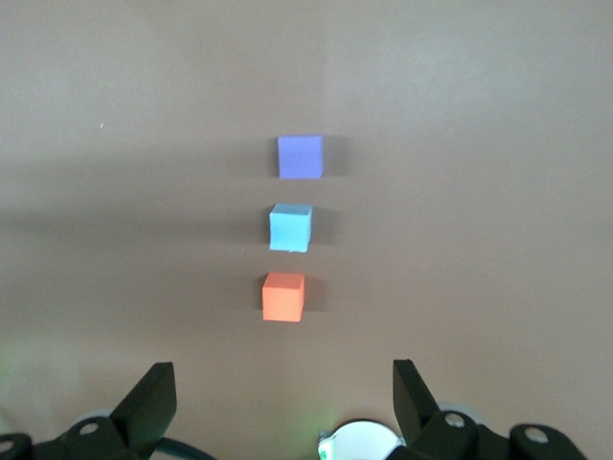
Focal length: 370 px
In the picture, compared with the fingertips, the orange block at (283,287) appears higher.
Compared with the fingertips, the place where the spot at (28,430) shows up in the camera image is lower.
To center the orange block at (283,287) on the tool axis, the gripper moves 0.026 meters to the left and 0.084 meters down.
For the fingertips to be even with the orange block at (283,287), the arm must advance 0.439 meters.
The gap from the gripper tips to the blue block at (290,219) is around 0.406 meters.
